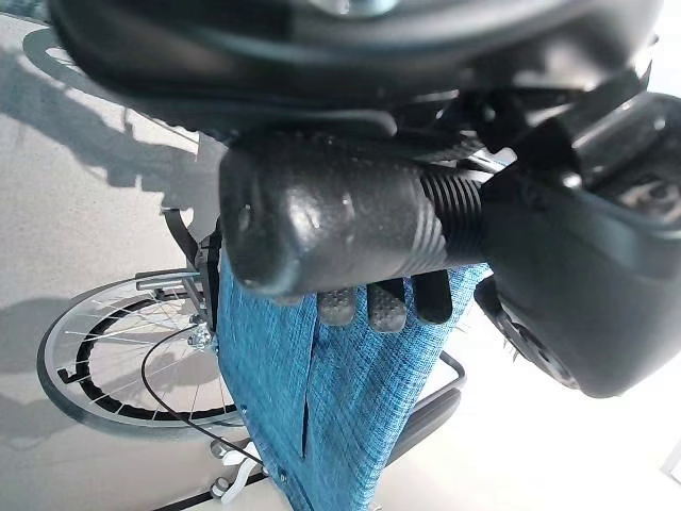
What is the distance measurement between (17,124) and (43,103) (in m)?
0.052

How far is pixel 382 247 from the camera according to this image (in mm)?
65

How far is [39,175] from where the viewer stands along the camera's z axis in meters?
0.563

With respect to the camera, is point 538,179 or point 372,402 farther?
point 372,402

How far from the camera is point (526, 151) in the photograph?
0.060 m

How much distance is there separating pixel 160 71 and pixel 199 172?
0.773m

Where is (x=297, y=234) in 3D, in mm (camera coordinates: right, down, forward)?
(-10, -6, 54)

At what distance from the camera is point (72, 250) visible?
640 millimetres

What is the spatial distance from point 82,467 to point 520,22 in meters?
1.284

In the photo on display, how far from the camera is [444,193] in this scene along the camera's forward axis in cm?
7.3

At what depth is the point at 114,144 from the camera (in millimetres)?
608

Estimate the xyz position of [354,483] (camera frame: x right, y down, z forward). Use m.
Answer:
(-0.002, 0.149, 0.222)

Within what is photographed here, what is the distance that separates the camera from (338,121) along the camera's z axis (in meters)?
0.058

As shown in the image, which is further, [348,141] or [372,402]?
[372,402]

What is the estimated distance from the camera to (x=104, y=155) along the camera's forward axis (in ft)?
1.991

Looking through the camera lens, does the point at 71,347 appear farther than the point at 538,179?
Yes

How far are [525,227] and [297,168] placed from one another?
0.046 m

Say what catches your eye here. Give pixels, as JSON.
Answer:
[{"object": "black ribbed push handle", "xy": [329, 229]}]
